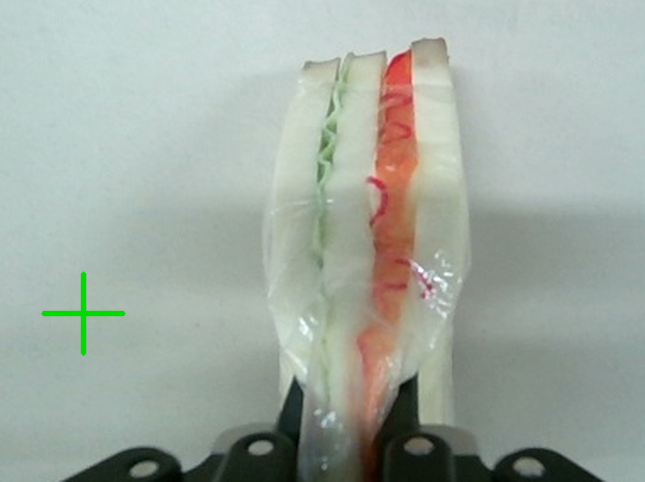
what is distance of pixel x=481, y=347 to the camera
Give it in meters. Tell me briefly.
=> Roughly 0.249 metres.
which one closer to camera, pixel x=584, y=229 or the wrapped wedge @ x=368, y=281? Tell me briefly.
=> The wrapped wedge @ x=368, y=281 is closer to the camera.
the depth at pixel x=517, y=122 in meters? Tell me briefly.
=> Roughly 0.232 metres.
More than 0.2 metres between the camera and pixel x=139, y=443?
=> Yep
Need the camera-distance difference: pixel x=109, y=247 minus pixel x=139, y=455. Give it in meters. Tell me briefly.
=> Roughly 0.124 metres.
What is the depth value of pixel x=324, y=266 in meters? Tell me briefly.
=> Approximately 0.141 metres.
